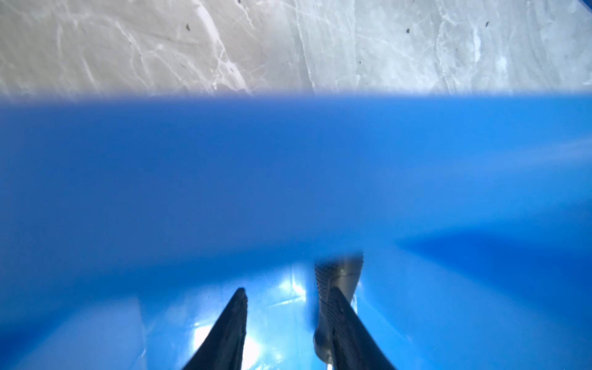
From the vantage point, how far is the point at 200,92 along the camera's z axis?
116 mm

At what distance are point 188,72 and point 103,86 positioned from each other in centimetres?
4.1

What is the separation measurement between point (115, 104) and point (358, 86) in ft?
0.47

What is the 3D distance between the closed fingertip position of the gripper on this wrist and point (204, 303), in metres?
0.06

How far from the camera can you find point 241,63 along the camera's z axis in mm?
121

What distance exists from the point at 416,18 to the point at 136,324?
0.847 ft

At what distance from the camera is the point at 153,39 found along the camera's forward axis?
0.359 ft

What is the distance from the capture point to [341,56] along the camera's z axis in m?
0.14

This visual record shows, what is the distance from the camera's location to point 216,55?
118 mm

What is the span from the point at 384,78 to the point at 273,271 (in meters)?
0.14

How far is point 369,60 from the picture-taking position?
14.4 cm

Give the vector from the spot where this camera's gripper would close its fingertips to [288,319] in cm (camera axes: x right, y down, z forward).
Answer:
(-0.1, 3.1, 3.7)

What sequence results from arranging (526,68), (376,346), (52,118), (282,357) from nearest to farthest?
(376,346)
(52,118)
(282,357)
(526,68)

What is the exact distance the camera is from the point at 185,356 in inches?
4.59

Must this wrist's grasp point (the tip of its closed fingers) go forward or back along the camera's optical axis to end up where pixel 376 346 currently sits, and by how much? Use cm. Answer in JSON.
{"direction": "back", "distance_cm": 3.1}

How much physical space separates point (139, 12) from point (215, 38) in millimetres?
38

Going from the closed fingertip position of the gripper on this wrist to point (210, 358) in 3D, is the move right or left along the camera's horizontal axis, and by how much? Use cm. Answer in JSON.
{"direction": "left", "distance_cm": 2.2}

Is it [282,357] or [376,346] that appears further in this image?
[282,357]

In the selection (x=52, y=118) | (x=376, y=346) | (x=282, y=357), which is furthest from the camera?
(x=282, y=357)

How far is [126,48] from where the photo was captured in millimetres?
107

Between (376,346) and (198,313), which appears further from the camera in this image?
(198,313)

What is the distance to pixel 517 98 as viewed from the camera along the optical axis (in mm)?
181

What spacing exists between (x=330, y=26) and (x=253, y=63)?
57 mm

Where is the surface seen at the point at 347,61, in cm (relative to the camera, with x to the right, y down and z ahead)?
(3.8, -7.6, 13.9)

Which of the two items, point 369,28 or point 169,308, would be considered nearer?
point 169,308

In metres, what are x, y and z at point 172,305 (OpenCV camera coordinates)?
(-0.065, 0.064, 0.114)

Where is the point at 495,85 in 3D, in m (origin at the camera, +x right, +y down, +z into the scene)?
(0.173, -0.076, 0.174)
